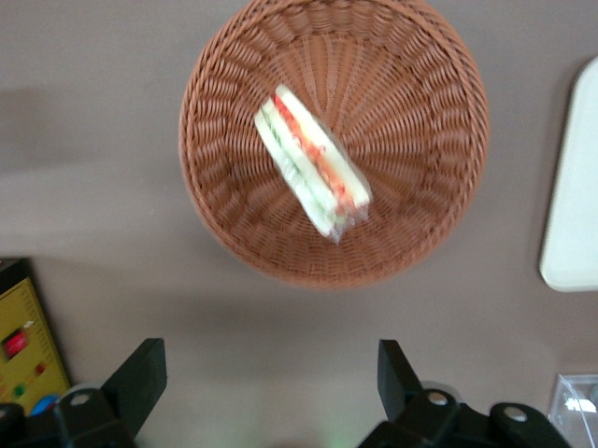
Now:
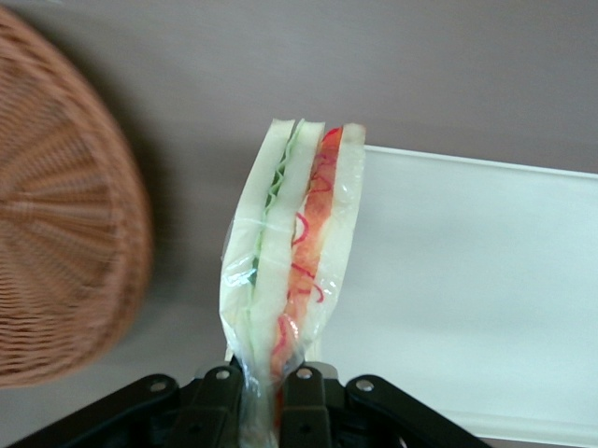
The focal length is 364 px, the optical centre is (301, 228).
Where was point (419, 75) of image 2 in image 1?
out of view
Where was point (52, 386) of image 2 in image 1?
[356, 297]
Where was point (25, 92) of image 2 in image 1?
[376, 60]
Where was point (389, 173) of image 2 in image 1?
out of view
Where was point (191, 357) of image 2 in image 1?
[467, 254]
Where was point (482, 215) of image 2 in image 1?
out of view
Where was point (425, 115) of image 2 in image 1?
out of view
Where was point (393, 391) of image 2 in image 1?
on the gripper
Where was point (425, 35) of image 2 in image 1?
out of view
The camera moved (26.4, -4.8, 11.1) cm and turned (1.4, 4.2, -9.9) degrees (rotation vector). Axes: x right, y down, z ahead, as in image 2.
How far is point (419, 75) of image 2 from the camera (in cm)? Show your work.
Match in image 1: out of view, so can't triangulate
Depth by eye: about 25.4 cm
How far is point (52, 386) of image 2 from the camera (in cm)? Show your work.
Match in image 1: (356, 297)
Lens distortion: small
Without the rotation = (356, 297) rotated by (-1.4, -4.2, 9.9) degrees = (316, 312)
Parallax in x = 316 - 52 = 264 px
Pixels from centre = 316 - 301 = 15 px
Depth = (focal length * move right - pixels from centre * move ahead) / parallax = (364 * 26.4 - 15 * 11.1) / 264 = (9609.6 - 166.5) / 264 = 9443.1 / 264 = 35.8 cm
